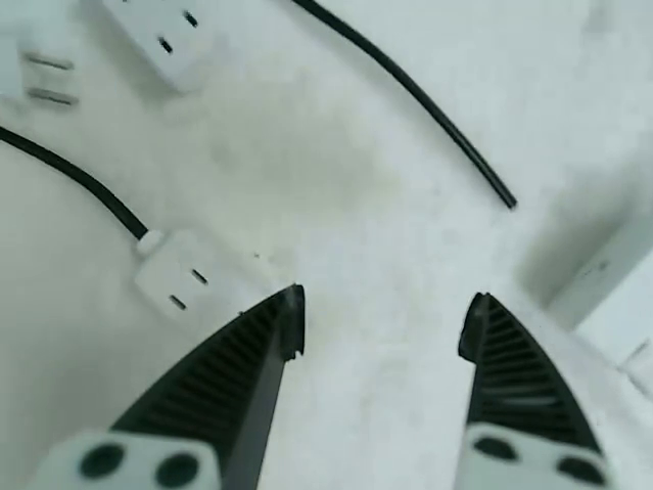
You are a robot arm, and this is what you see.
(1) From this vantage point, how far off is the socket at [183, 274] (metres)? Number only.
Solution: 0.188
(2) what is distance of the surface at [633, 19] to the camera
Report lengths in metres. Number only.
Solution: 0.167
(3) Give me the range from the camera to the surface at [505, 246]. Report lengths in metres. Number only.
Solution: 0.178
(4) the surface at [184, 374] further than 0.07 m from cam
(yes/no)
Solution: yes
